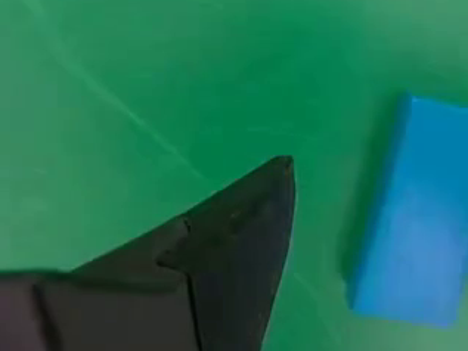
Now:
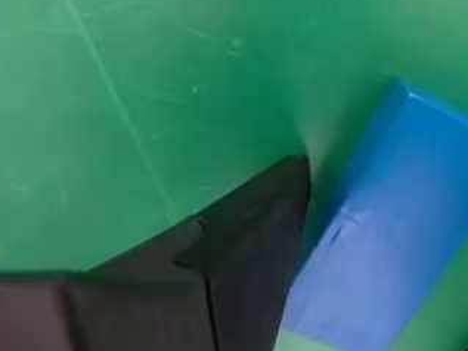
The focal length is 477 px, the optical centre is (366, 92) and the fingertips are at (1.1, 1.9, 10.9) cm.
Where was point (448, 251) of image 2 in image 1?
out of view
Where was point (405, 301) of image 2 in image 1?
[454, 274]
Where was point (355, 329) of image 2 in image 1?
[418, 305]
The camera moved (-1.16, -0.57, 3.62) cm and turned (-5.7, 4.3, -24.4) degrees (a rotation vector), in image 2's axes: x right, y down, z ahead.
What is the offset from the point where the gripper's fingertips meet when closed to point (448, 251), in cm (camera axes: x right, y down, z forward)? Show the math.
Same point in image 1: out of view, so can't triangulate
Depth by eye ≈ 9.9 cm
Right of the camera = (x − centre x) × depth / focal length = (448 − 366) × 9.9 / 477 = 1.7 cm
Down from the camera = (y − centre y) × depth / focal length = (251 − 92) × 9.9 / 477 = 3.3 cm
From the fingertips = (right, down, depth) − fingertips = (1.7, 3.3, 9.9) − (1.1, 1.9, 10.9) = (0.6, 1.4, -1.0) cm
Between the fingers? maybe
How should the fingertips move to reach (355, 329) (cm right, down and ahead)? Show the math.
Same point in image 1: (418, 305)
Lens distortion: small
Corrected for the turn = (418, 305) rotated by (5.7, -4.3, 24.4) degrees = (302, 247)
Shift in y = 247 − 329 = -82 px
Pixels from centre = 247 − 92 = 155 px
Depth = (focal length × move down − pixels from centre × move ahead) / shift = (477 × (-0.57) − 155 × 3.62) / (-82) = (-271.89 − 561.1) / (-82) = -832.99 / (-82) = 10.2 cm
Right of the camera = (x − centre x) × depth / focal length = (355 − 366) × 10.2 / 477 = -0.2 cm
Down from the camera = (y − centre y) × depth / focal length = (329 − 92) × 10.2 / 477 = 5.1 cm
From the fingertips = (right, down, depth) − fingertips = (-0.2, 5.1, 10.2) − (1.1, 1.9, 10.9) = (-1.3, 3.2, -0.7) cm
Between the fingers? no
